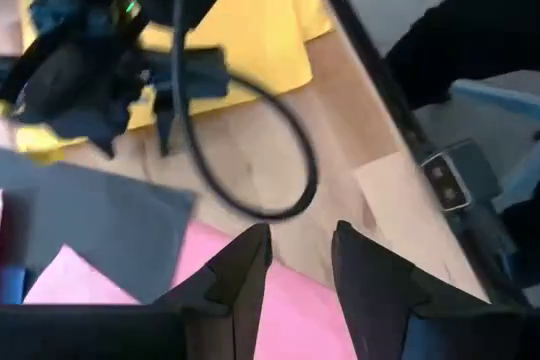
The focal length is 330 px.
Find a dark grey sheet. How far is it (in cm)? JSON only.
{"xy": [118, 216], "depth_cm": 31.1}
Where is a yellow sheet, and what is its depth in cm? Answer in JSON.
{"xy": [260, 29], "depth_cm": 33.1}
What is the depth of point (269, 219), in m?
0.295
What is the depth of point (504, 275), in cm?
25.9
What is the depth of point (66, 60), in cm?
19.9
